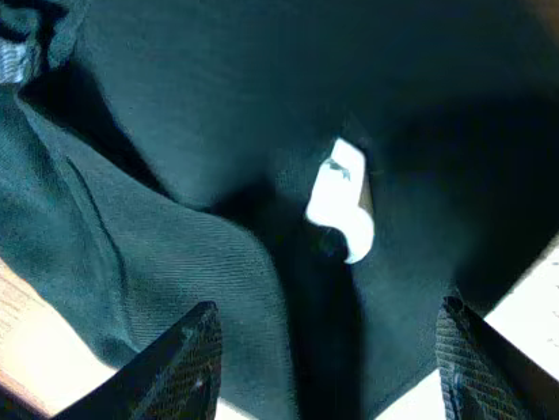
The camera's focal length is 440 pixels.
Before approaching the shirt @ <208, 108>, the arm must first move 40 millimeters to the left and 29 millimeters up.
Projected onto the approach axis, the distance from the fingertips to the shirt @ <208, 108> comes to 73 millimeters.
